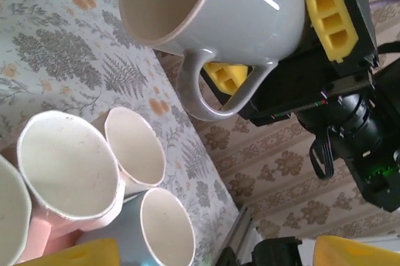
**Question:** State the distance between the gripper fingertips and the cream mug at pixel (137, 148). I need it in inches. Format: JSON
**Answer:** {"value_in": 9.6}

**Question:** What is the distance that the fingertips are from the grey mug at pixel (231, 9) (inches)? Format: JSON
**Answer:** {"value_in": 4.0}

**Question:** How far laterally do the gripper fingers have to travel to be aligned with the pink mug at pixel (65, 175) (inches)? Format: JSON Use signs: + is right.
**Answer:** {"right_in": -4.9}

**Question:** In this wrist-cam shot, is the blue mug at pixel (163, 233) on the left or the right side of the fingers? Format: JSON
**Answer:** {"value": "left"}

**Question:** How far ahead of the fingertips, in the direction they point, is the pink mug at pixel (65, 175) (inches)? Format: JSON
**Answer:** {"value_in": 5.6}

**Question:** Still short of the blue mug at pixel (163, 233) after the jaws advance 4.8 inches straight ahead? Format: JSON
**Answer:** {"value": true}

